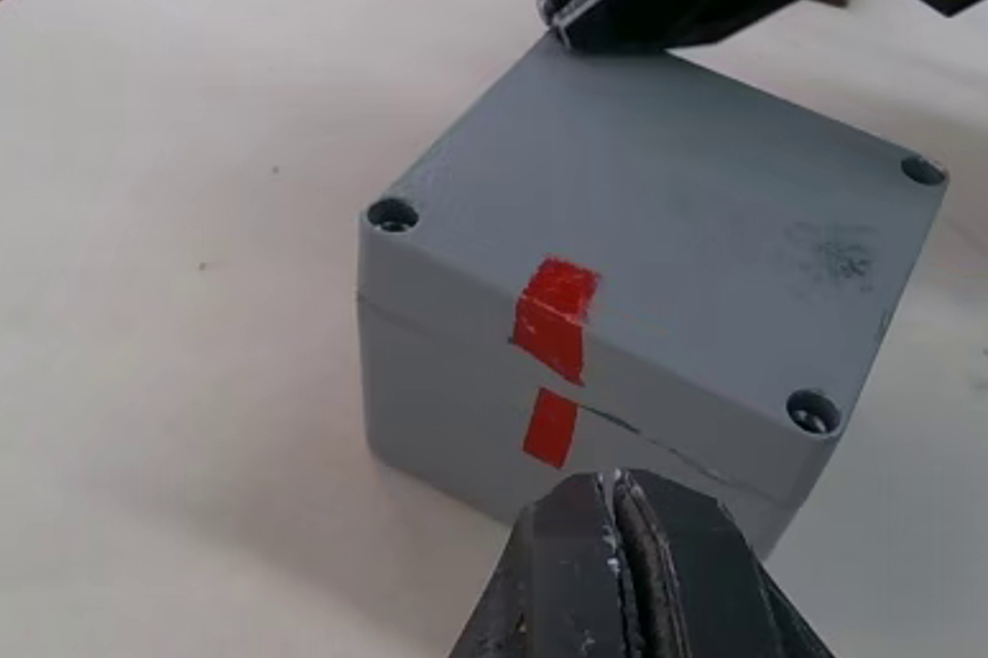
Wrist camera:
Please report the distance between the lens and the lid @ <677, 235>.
15.5 centimeters.

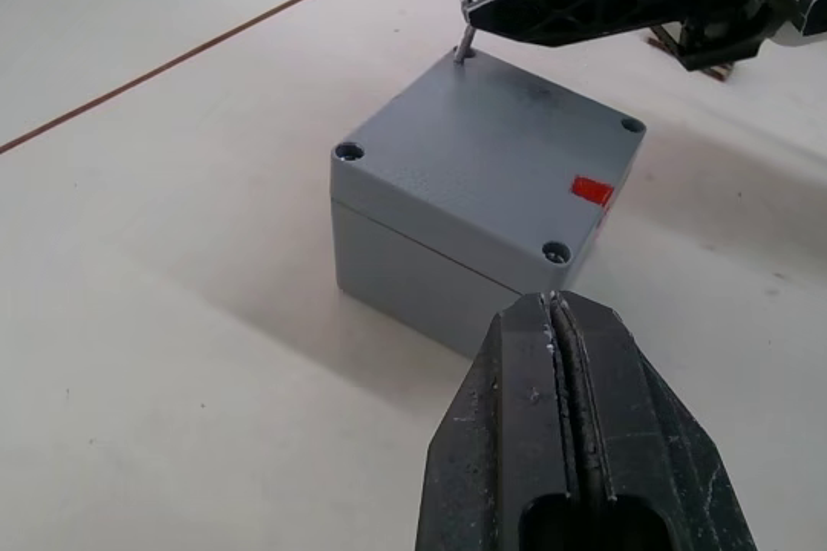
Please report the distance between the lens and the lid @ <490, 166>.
17.2 centimeters.

